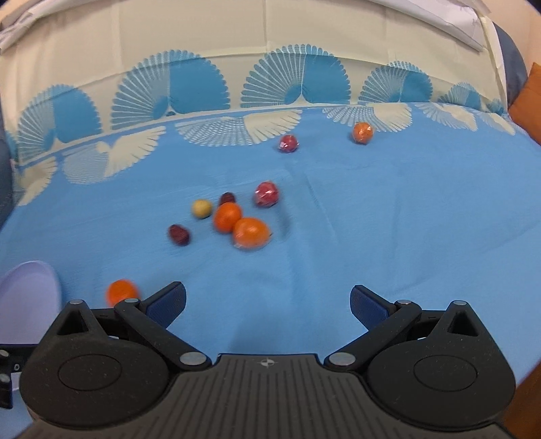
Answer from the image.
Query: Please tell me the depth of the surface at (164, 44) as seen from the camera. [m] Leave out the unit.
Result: 0.400
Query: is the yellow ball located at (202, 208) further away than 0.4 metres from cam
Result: No.
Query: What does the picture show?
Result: A black two-fingered gripper reaches over a blue cloth with a shell-like or fan pattern, where small round orange, red, dark and yellowish items are scattered near a pale round dish at the left edge.
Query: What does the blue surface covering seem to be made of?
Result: It seems to be made of fabric.
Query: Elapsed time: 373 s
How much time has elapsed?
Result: 373 seconds have elapsed.
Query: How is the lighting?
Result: Bright and fairly even.
